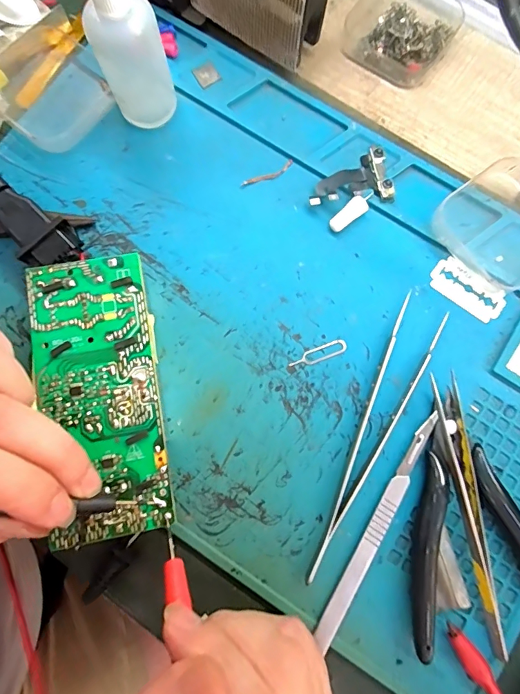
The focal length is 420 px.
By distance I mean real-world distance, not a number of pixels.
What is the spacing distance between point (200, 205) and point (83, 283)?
83 millimetres

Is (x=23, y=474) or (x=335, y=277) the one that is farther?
(x=335, y=277)

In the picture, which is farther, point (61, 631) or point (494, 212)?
point (61, 631)

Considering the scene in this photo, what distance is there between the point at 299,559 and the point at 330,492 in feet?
0.117

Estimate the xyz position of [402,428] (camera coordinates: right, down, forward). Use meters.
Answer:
(0.076, 0.043, 0.224)

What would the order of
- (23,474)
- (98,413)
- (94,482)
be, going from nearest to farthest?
(23,474), (94,482), (98,413)

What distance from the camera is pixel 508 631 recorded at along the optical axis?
210mm

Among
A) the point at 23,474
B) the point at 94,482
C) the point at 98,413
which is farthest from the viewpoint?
the point at 98,413

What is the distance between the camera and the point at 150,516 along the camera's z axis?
19.7 centimetres

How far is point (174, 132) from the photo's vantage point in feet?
0.817

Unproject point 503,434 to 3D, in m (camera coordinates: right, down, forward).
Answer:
(0.129, 0.046, 0.224)

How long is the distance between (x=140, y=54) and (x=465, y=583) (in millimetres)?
307

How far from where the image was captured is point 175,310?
0.767 feet

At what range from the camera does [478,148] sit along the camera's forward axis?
254 millimetres

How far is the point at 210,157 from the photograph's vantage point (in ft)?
0.811

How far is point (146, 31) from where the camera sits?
0.191 metres

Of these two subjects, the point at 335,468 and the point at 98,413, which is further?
the point at 335,468

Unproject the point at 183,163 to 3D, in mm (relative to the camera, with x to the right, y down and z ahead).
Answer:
(-46, -111, 248)

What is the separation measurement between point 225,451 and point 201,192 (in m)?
0.150

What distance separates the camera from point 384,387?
0.228 m

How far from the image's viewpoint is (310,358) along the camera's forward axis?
230mm

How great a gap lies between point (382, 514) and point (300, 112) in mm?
234

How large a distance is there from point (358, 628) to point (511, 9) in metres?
0.257
